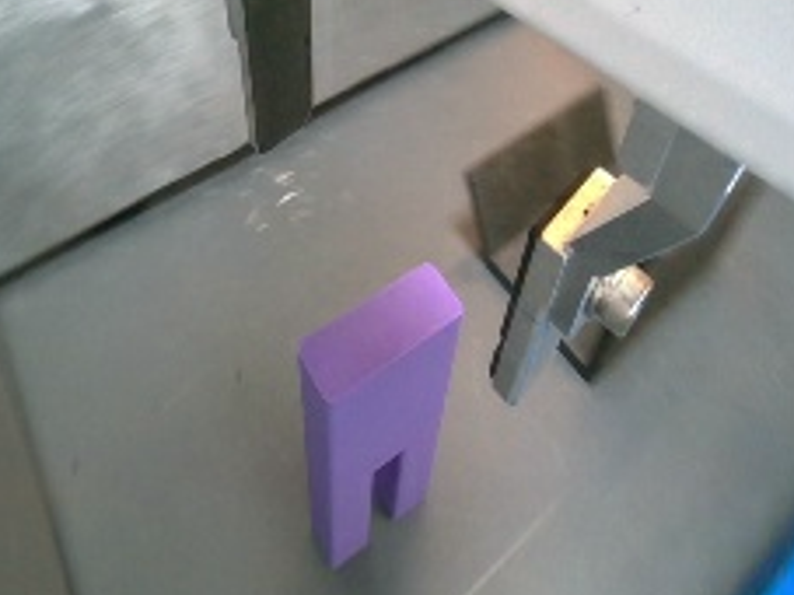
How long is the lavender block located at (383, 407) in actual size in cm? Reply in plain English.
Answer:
10.3 centimetres or so.
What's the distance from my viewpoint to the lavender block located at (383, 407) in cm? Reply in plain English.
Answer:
The lavender block located at (383, 407) sits about 18.2 centimetres away.
